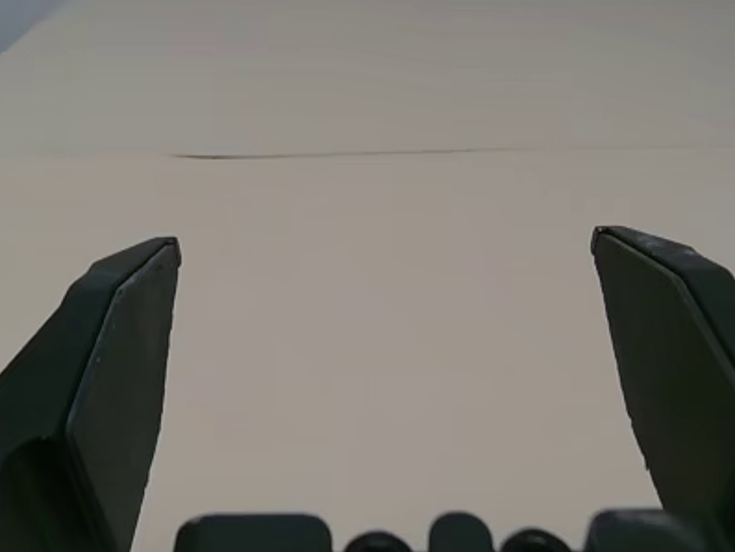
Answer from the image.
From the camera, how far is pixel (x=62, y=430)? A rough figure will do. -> 77 millimetres.
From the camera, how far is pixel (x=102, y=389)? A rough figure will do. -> 88 millimetres.
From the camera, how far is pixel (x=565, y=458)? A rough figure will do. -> 241 millimetres.
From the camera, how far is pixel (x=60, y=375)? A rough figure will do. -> 83 millimetres.
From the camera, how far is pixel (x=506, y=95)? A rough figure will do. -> 515 millimetres.
